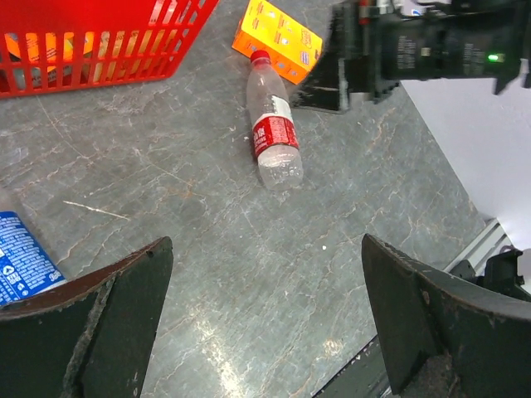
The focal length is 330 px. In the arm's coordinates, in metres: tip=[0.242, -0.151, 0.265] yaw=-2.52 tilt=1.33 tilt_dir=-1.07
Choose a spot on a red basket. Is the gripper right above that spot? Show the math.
Red basket: at (98, 43)
Spot straight below the gripper: (163, 306)
Error right in the picture ≈ -0.114 m
Error up in the picture ≈ 0.237 m
Picture right, in the arm's axes = (cos(yaw), sin(yaw)) = (cos(-2.52), sin(-2.52)) = (-0.813, -0.582)
Picture up, in the arm's axes = (-sin(yaw), cos(yaw)) = (0.582, -0.813)
Move = error right × picture right + error up × picture up = -0.114 × (-0.813, -0.582) + 0.237 × (0.582, -0.813) = (0.231, -0.126) m
New position = tip + move = (0.242, -0.151) + (0.231, -0.126) = (0.473, -0.277) m
Distance to move = √(0.231² + (-0.126)²) = 0.263 m
Lined up (within 0.02 m)? 0.263 ≥ 0.02, so no
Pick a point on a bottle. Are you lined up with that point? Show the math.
Bottle: at (277, 153)
Spot straight below the gripper: (163, 306)
Error right in the picture ≈ 0.114 m
Error up in the picture ≈ 0.197 m
Picture right, in the arm's axes = (cos(yaw), sin(yaw)) = (cos(-2.52), sin(-2.52)) = (-0.813, -0.582)
Picture up, in the arm's axes = (-sin(yaw), cos(yaw)) = (0.582, -0.813)
Move = error right × picture right + error up × picture up = 0.114 × (-0.813, -0.582) + 0.197 × (0.582, -0.813) = (0.022, -0.227) m
New position = tip + move = (0.242, -0.151) + (0.022, -0.227) = (0.264, -0.378) m
Distance to move = √(0.022² + (-0.227)²) = 0.228 m
Lined up (within 0.02 m)? 0.228 ≥ 0.02, so no
